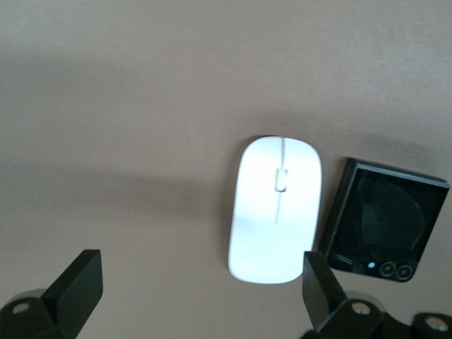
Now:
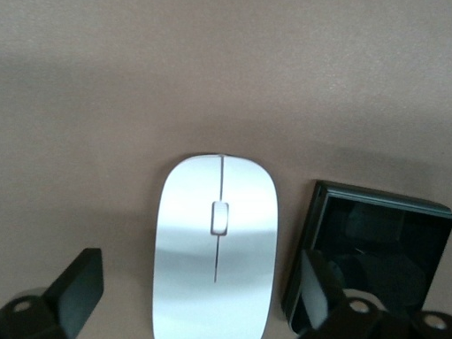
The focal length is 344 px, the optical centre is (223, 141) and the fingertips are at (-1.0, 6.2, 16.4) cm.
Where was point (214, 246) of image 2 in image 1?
[276, 200]
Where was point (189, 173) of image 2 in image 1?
[260, 148]
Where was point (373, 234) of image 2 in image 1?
[389, 196]
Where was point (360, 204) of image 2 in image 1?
[380, 174]
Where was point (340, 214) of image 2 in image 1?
[365, 181]
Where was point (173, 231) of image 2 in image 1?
[247, 189]
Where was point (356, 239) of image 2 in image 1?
[376, 199]
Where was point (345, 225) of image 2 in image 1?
[368, 189]
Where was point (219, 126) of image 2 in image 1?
[280, 116]
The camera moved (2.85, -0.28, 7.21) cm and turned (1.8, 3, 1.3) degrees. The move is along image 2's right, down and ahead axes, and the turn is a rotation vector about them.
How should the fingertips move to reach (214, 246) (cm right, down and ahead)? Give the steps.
Match in image 1: (276, 200)
Lens distortion: small
With the camera's turn undone = (276, 200) rotated by (-1.8, -3, -1.3) degrees = (259, 210)
Shift in x = 259 − 214 = 45 px
Pixels from centre = 259 − 223 = 36 px
Depth = (focal length × move right − pixels from centre × move ahead) ÷ shift = (344 × 2.85 − 36 × 7.21) ÷ 45 = (980.4 − 259.56) ÷ 45 = 720.84 ÷ 45 = 16.0 cm
Right of the camera = (x − centre x) × depth ÷ focal length = (214 − 223) × 16.0 ÷ 344 = -0.4 cm
Down from the camera = (y − centre y) × depth ÷ focal length = (246 − 141) × 16.0 ÷ 344 = 4.9 cm
From the fingertips = (right, down, depth) − fingertips = (-0.4, 4.9, 16.0) − (-1.0, 6.2, 16.4) = (0.6, -1.3, -0.4) cm
Between the fingers? maybe
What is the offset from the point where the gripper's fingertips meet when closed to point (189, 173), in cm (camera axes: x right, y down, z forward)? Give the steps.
Match in image 1: (260, 148)
Lens distortion: small
With the camera's turn undone = (260, 148) rotated by (-1.8, -3, -1.3) degrees = (242, 158)
Shift in x = 242 − 189 = 53 px
Pixels from centre = 242 − 223 = 19 px
Depth = (focal length × move right − pixels from centre × move ahead) ÷ shift = (344 × 2.85 − 19 × 7.21) ÷ 53 = (980.4 − 136.99) ÷ 53 = 843.41 ÷ 53 = 15.9 cm
Right of the camera = (x − centre x) × depth ÷ focal length = (189 − 223) × 15.9 ÷ 344 = -1.6 cm
Down from the camera = (y − centre y) × depth ÷ focal length = (173 − 141) × 15.9 ÷ 344 = 1.5 cm
From the fingertips = (right, down, depth) − fingertips = (-1.6, 1.5, 15.9) − (-1.0, 6.2, 16.4) = (-0.6, -4.7, -0.5) cm
Between the fingers? no
